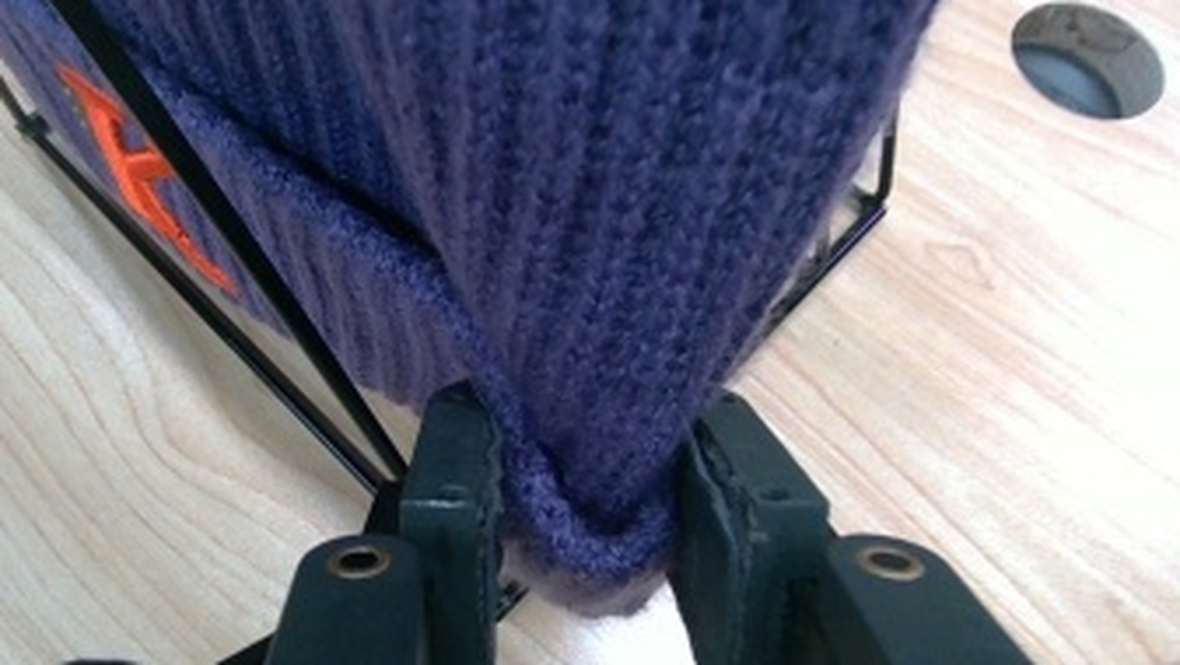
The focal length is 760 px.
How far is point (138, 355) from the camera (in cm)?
19.2
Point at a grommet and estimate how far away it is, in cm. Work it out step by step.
Position in the image: (1087, 57)
Edges: (1016, 24), (1160, 96)
Apparent size = √((1160 - 1016)² + (96 - 24)²) = 161 px
True size ≈ 4.9 cm
Depth = focal length · true size / apparent size = 760 · 4.9 / 161 = 23.1 cm
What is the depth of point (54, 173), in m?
0.210
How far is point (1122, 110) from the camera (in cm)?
23.7
